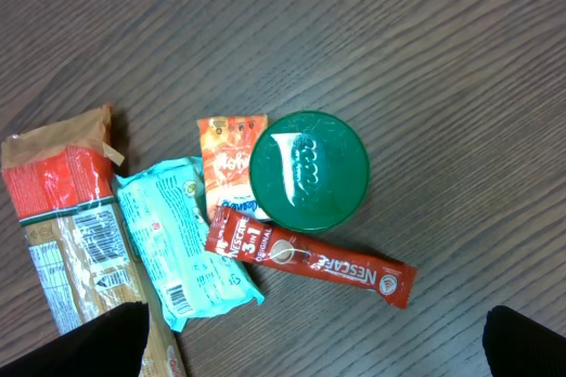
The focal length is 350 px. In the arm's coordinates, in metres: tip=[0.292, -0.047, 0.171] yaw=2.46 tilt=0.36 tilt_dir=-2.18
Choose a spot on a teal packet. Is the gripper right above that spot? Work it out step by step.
Teal packet: at (202, 281)
Where the gripper would land: (325, 222)
Error right in the picture ≈ -0.090 m
Error up in the picture ≈ -0.042 m
Picture right, in the arm's axes = (cos(yaw), sin(yaw)) = (cos(2.46), sin(2.46)) = (-0.777, 0.630)
Picture up, in the arm's axes = (-sin(yaw), cos(yaw)) = (-0.630, -0.777)
Move = error right × picture right + error up × picture up = -0.090 × (-0.777, 0.630) + (-0.042) × (-0.630, -0.777) = (0.096, -0.024) m
New position = tip + move = (0.292, -0.047) + (0.096, -0.024) = (0.388, -0.071) m
Distance to move = √(0.096² + (-0.024)²) = 0.099 m
Lined up (within 0.02 m)? 0.099 ≥ 0.02, so no
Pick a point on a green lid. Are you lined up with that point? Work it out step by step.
Green lid: at (310, 160)
Where the gripper would land: (325, 222)
Error right in the picture ≈ -0.007 m
Error up in the picture ≈ 0.046 m
Picture right, in the arm's axes = (cos(yaw), sin(yaw)) = (cos(2.46), sin(2.46)) = (-0.777, 0.630)
Picture up, in the arm's axes = (-sin(yaw), cos(yaw)) = (-0.630, -0.777)
Move = error right × picture right + error up × picture up = -0.007 × (-0.777, 0.630) + 0.046 × (-0.630, -0.777) = (-0.024, -0.040) m
New position = tip + move = (0.292, -0.047) + (-0.024, -0.040) = (0.268, -0.087) m
Distance to move = √((-0.024)² + (-0.040)²) = 0.047 m
Lined up (within 0.02 m)? 0.047 ≥ 0.02, so no
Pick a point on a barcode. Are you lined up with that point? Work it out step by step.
Barcode: at (175, 291)
Where the gripper would land: (325, 222)
Error right in the picture ≈ -0.111 m
Error up in the picture ≈ -0.052 m
Picture right, in the arm's axes = (cos(yaw), sin(yaw)) = (cos(2.46), sin(2.46)) = (-0.777, 0.630)
Picture up, in the arm's axes = (-sin(yaw), cos(yaw)) = (-0.630, -0.777)
Move = error right × picture right + error up × picture up = -0.111 × (-0.777, 0.630) + (-0.052) × (-0.630, -0.777) = (0.119, -0.030) m
New position = tip + move = (0.292, -0.047) + (0.119, -0.030) = (0.411, -0.077) m
Distance to move = √(0.119² + (-0.030)²) = 0.123 m
Lined up (within 0.02 m)? 0.123 ≥ 0.02, so no
